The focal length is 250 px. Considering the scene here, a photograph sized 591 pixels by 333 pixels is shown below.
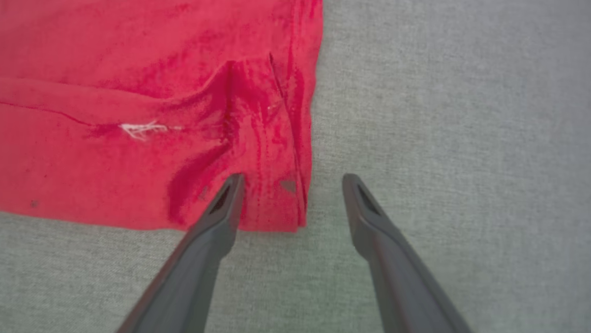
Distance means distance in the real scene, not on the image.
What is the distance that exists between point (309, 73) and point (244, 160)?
5.6 cm

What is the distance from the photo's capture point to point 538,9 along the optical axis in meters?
0.172

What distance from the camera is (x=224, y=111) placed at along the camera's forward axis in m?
0.119

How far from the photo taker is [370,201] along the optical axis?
0.091 metres

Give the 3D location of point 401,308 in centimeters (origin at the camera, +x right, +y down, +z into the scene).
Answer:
(2.6, 3.5, 6.2)

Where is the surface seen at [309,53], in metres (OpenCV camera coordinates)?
(0.007, -0.059, 0.131)

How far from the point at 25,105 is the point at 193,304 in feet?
0.426

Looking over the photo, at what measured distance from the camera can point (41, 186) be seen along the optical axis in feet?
0.353

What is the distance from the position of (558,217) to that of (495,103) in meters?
0.077

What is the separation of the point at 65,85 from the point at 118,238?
0.249ft

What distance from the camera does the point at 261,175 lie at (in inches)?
4.52

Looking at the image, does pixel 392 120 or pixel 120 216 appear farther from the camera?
pixel 392 120

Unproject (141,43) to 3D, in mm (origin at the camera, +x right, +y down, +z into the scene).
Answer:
(-80, -63, 124)

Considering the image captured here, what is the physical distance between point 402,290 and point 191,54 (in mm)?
135

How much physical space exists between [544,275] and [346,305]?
0.118 meters

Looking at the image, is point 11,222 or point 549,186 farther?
point 549,186

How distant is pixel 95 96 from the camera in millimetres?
109

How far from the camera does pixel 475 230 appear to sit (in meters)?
0.134

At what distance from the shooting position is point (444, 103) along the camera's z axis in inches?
5.64

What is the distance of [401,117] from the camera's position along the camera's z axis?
13.8cm

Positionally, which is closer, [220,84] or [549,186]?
[220,84]
